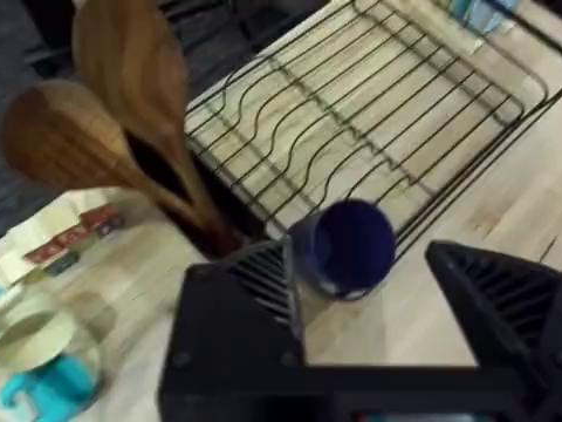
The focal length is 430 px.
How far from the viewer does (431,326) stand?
0.442 m

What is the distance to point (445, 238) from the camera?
0.481 m

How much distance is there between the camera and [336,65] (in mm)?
571

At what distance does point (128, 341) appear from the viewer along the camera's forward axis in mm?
410

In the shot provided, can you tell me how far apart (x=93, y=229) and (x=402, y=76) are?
0.427m

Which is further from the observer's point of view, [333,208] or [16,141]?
[333,208]

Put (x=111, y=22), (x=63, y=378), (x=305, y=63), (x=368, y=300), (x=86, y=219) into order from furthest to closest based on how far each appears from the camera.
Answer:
(x=305, y=63) → (x=368, y=300) → (x=86, y=219) → (x=63, y=378) → (x=111, y=22)

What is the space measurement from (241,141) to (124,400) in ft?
0.989

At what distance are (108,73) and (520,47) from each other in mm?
581

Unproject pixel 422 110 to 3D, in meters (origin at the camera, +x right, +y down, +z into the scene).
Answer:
(0.179, -0.127, 0.552)

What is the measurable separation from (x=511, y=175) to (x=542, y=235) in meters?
0.079

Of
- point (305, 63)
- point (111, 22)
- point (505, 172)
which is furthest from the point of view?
point (305, 63)

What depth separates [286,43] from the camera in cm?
57.5

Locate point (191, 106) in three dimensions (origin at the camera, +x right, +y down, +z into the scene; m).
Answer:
(-0.110, -0.128, 0.520)

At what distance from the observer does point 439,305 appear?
453 mm

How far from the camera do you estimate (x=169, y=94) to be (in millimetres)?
296

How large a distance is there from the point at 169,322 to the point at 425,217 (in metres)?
0.303

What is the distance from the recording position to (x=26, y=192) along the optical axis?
1.386 m

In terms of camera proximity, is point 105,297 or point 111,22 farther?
point 105,297

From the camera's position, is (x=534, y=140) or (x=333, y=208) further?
(x=534, y=140)

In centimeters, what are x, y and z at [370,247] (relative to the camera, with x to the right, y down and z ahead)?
(7.9, 3.3, 38.2)

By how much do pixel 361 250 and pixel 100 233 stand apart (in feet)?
0.872

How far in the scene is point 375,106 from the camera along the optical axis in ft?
1.798
